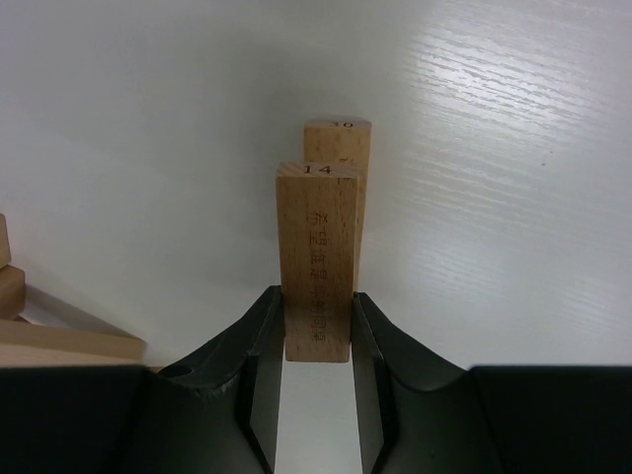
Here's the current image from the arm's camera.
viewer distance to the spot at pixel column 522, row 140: 146 mm
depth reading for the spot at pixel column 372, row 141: 153 mm
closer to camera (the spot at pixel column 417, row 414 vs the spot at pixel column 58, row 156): the spot at pixel column 417, row 414
